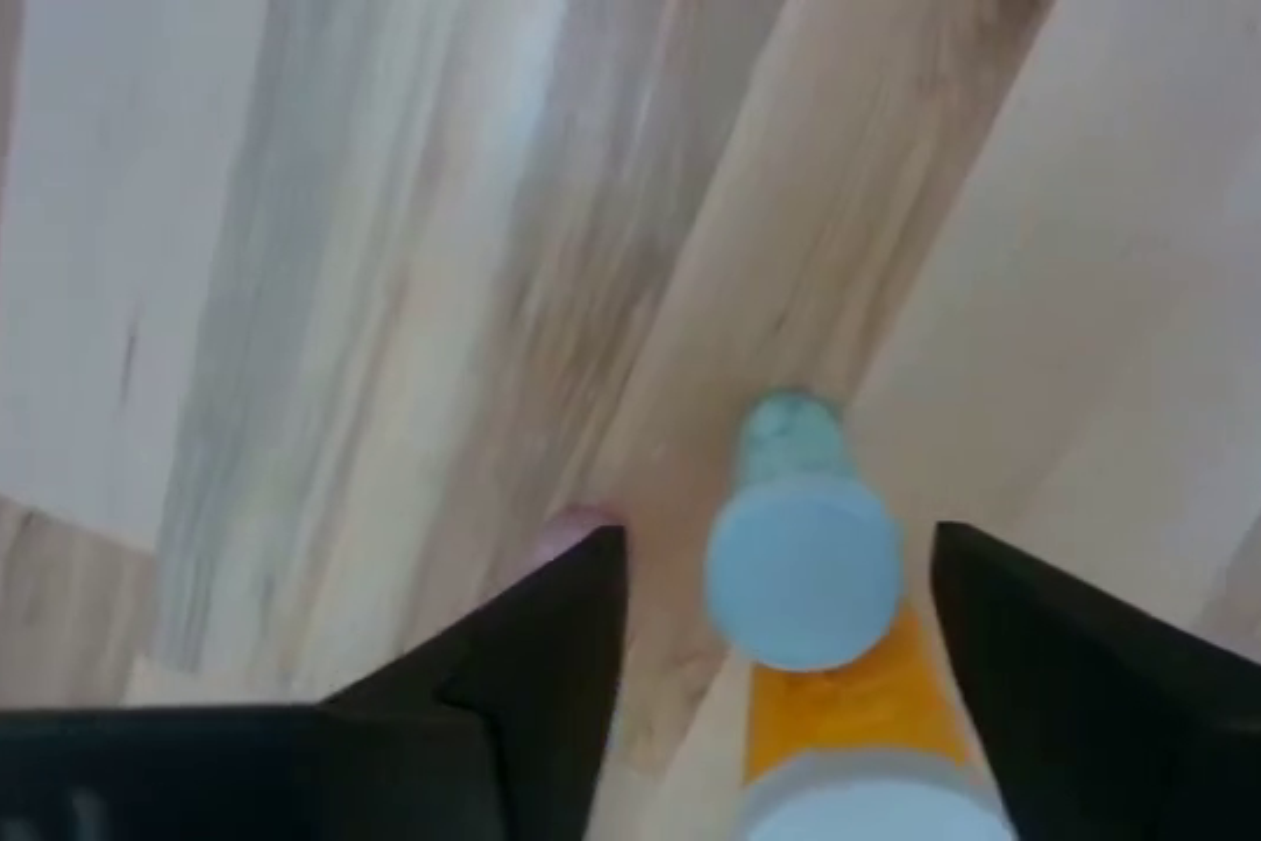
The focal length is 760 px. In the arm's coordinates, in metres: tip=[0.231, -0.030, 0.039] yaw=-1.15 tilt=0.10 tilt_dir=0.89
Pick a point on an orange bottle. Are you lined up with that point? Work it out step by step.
Orange bottle: at (832, 699)
Where the gripper would land: (780, 560)
Gap right in the picture: about 0.009 m
Gap up in the picture: about -0.025 m
Picture right, in the arm's axes = (cos(yaw), sin(yaw)) = (cos(-1.15), sin(-1.15)) = (0.408, -0.913)
Picture up, in the arm's axes = (-sin(yaw), cos(yaw)) = (0.913, 0.408)
Move = gap right * picture right + gap up * picture up = 0.009 * (0.408, -0.913) + (-0.025) * (0.913, 0.408) = (-0.019, -0.018) m
Target = tip + move = (0.231, -0.030) + (-0.019, -0.018) = (0.212, -0.048) m
Distance to move = sqrt((-0.019)^2 + (-0.018)^2) = 0.026 m
Lined up (within 0.02 m)? 0.026 >= 0.02, so no
